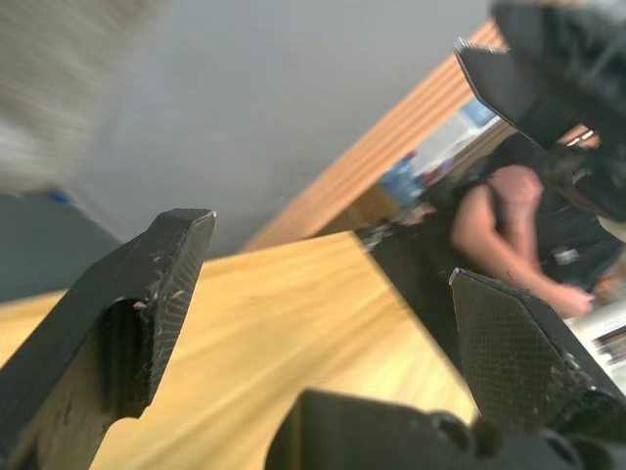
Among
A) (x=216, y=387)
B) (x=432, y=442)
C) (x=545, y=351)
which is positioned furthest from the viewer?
(x=216, y=387)

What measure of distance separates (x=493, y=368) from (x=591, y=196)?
0.107 metres

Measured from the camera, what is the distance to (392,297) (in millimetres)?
448

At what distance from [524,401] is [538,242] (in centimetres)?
100.4

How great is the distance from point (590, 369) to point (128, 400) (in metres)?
0.082

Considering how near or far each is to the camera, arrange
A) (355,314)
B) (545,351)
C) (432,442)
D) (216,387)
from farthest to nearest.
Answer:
1. (355,314)
2. (216,387)
3. (545,351)
4. (432,442)

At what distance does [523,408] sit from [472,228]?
0.922 metres

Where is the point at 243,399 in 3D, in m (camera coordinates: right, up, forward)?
(-0.049, -0.115, 0.270)

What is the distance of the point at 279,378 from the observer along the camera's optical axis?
296mm

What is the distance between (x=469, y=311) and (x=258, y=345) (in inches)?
9.37

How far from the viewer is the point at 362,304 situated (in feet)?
1.349

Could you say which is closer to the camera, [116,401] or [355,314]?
[116,401]

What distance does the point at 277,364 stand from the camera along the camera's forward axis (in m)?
0.306

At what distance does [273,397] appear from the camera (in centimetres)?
28.2

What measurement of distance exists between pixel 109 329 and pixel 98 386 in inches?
0.41

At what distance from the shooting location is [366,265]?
18.56 inches

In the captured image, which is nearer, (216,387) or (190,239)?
(190,239)

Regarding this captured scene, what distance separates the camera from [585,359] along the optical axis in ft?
0.220

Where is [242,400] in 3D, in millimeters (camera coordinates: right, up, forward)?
(-49, -116, 269)

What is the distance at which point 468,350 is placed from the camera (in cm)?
9.7

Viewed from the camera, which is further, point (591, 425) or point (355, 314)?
point (355, 314)

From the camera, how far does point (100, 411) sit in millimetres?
65

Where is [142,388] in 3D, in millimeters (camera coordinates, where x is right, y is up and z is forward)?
(-31, -28, 69)
